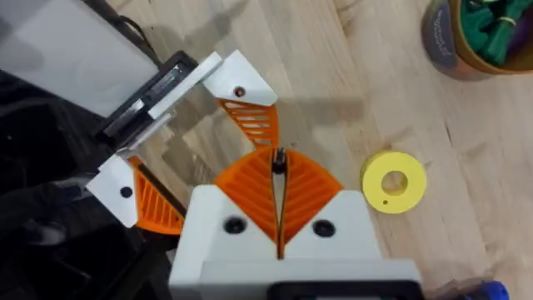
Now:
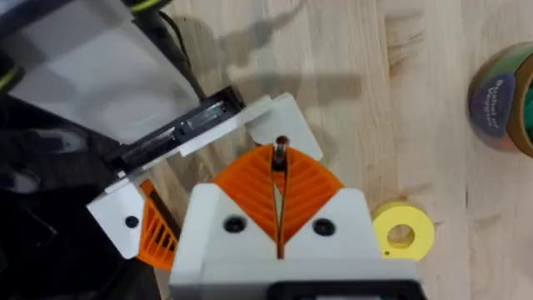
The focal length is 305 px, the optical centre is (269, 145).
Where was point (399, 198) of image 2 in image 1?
[384, 148]
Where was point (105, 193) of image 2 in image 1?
[98, 171]
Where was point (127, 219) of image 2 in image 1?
[121, 190]
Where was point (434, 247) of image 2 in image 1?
[430, 188]
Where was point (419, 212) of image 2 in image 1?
[405, 156]
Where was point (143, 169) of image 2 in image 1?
[131, 149]
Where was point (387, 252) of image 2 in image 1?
[385, 201]
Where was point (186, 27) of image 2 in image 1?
[154, 34]
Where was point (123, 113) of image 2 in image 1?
[90, 81]
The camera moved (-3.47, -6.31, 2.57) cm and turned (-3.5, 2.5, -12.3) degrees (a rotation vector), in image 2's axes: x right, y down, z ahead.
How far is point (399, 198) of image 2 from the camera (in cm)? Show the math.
In image 1: (384, 148)
Lens distortion: small
With the camera's turn undone = (384, 148) rotated by (3.5, -2.5, 12.3) degrees = (368, 152)
Shift in y = 152 - 198 = -46 px
Pixels from centre = 152 - 145 = 7 px
Depth = (focal length · move down - pixels from centre · move ahead) / shift = (305 · (-6.31) - 7 · 2.57) / (-46) = (-1924.55 - 17.99) / (-46) = -1942.54 / (-46) = 42.2 cm
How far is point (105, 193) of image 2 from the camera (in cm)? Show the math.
In image 1: (98, 171)
Lens distortion: small
With the camera's turn undone = (98, 171) rotated by (3.5, -2.5, 12.3) degrees = (80, 113)
Shift in y = 113 - 193 = -80 px
Pixels from centre = 113 - 145 = -32 px
Depth = (focal length · move down - pixels from centre · move ahead) / shift = (305 · (-6.31) - (-32) · 2.57) / (-80) = (-1924.55 - (-82.24)) / (-80) = -1842.31 / (-80) = 23.0 cm
